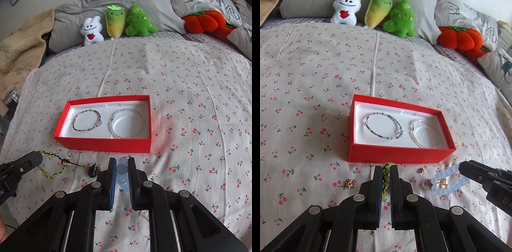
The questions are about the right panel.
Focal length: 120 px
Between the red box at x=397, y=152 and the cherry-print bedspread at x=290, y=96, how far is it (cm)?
~23.9 cm.
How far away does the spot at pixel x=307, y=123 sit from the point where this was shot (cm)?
~22.1 cm.
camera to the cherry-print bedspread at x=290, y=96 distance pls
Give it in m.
~0.241 m.
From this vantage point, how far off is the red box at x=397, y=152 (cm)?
~20.4 cm.
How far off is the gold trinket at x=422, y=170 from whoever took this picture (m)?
~0.249 m.
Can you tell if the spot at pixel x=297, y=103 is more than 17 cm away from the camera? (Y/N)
Y.
